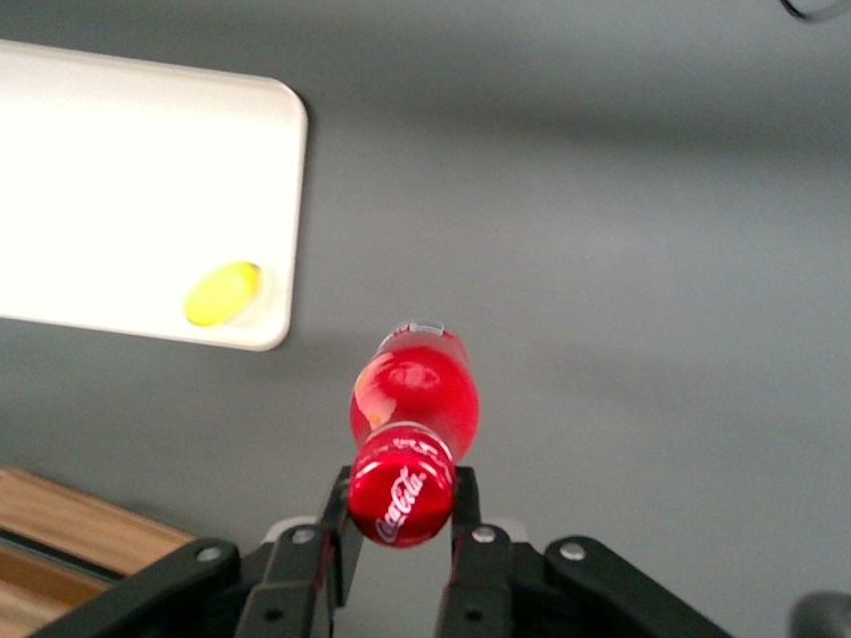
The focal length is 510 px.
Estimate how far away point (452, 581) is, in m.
0.092
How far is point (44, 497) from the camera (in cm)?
54.6
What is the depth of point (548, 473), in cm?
57.2
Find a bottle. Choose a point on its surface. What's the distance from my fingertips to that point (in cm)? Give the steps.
Where the fingertips would meet: pixel (399, 495), depth: about 15.5 cm
Bottle: pixel (415, 398), depth: about 17.0 cm
Forward = object depth - fingertip depth = 17.0 - 15.5 = 1.5 cm
Right of the fingertips: about 0.4 cm
Down from the fingertips: about -2.7 cm
Straight-line distance = sqrt(forward^2 + right^2 + down^2) = sqrt(1.5^2 + 0.4^2 + (-2.7)^2) = 3.1 cm
